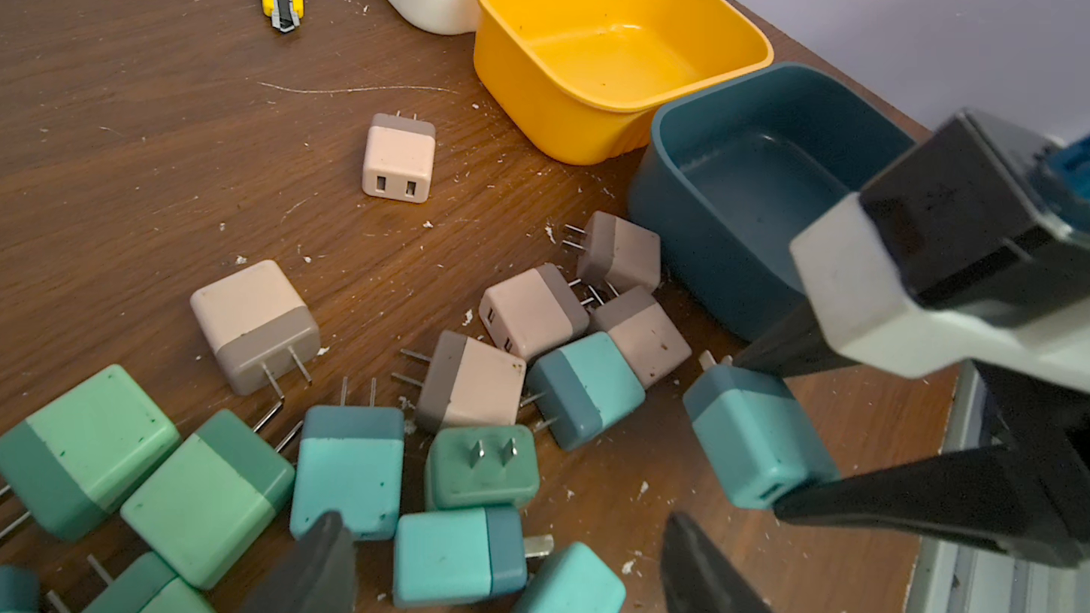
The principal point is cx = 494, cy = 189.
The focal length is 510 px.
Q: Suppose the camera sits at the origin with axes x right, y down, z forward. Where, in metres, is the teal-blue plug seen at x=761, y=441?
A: (0.096, 0.070, 0.185)
